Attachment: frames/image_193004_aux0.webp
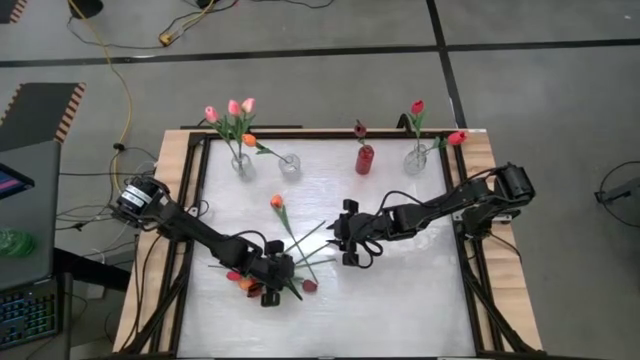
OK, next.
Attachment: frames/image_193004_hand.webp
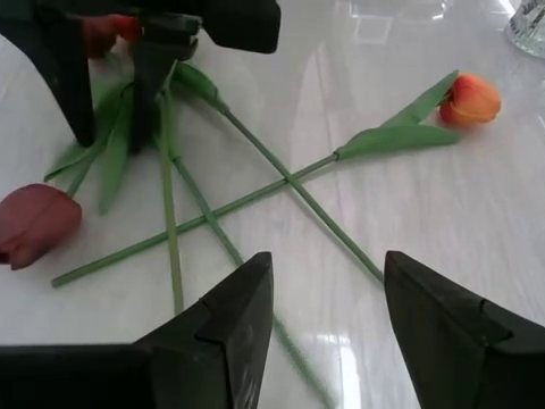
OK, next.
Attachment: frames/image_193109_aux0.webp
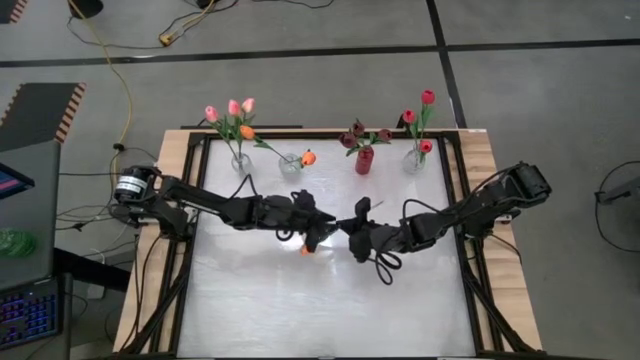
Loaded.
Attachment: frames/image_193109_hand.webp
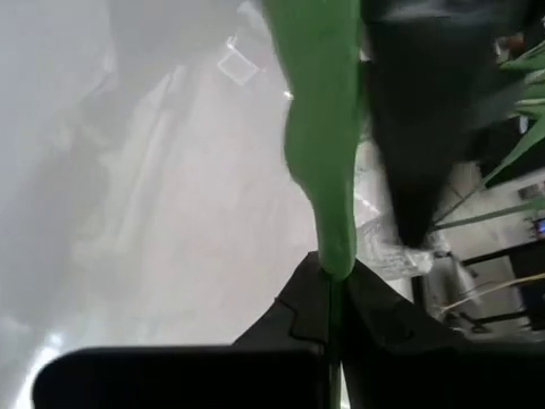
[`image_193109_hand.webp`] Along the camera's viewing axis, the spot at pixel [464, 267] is 308.5 cm out.
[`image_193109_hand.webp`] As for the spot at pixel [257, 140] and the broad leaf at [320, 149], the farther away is the spot at pixel [257, 140].
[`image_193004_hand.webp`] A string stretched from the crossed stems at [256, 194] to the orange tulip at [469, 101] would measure 17.2 cm.
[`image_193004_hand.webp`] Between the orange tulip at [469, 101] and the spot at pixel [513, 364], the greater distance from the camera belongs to the orange tulip at [469, 101].
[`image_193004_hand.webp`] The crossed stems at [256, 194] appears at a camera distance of 24.1 cm.
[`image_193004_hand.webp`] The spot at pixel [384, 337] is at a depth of 19.9 cm.
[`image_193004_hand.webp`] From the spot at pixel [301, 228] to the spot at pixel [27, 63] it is 25.5 cm.
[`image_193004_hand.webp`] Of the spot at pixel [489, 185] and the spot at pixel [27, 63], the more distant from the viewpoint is the spot at pixel [27, 63].
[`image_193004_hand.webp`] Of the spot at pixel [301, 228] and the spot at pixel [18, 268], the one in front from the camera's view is the spot at pixel [18, 268].
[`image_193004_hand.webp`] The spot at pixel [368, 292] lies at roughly 21.2 cm from the camera.
